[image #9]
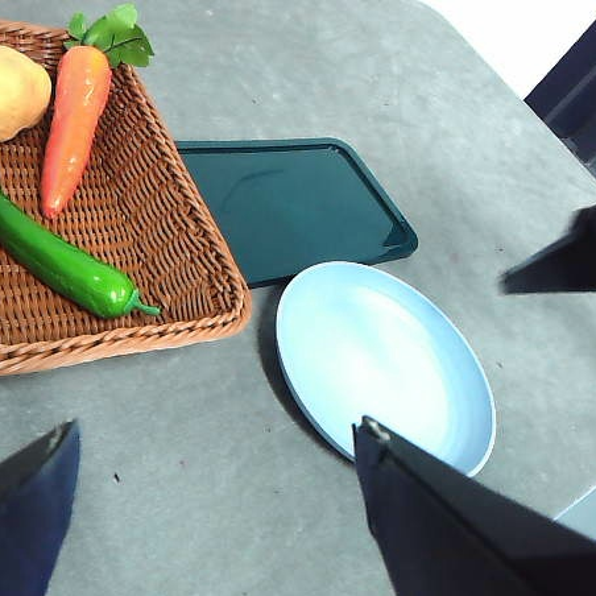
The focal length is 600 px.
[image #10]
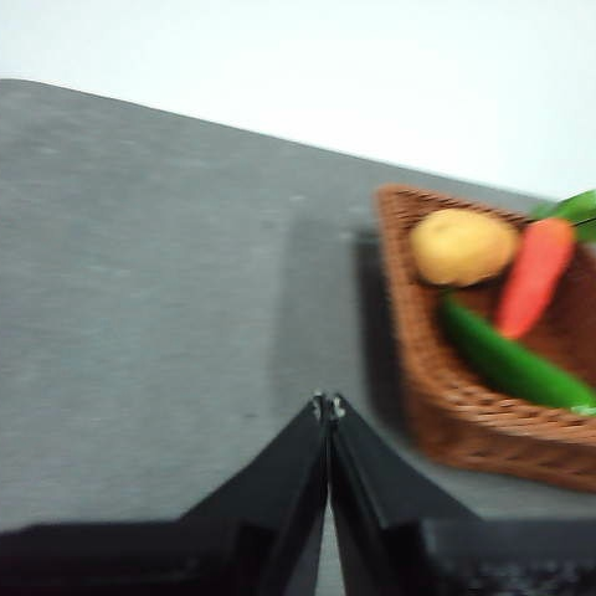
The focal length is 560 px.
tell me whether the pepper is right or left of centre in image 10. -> Right.
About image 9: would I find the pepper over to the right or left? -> Left.
